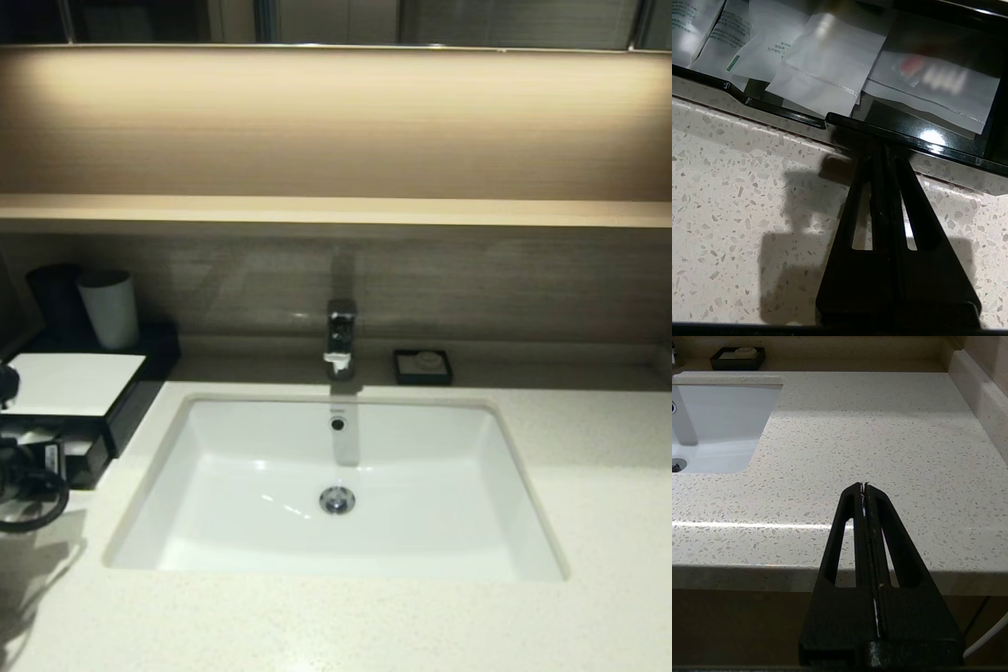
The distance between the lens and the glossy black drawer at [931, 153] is 11.7 centimeters.
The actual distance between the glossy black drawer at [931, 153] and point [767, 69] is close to 9.2 centimeters.
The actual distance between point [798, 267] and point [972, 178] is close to 10.2 centimeters.
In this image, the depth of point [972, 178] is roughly 13.0 centimeters.
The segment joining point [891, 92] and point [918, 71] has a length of 1.7 centimeters.
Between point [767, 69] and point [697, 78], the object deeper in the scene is point [767, 69].
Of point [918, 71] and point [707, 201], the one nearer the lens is point [918, 71].
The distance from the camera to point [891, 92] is 15.1 centimeters.
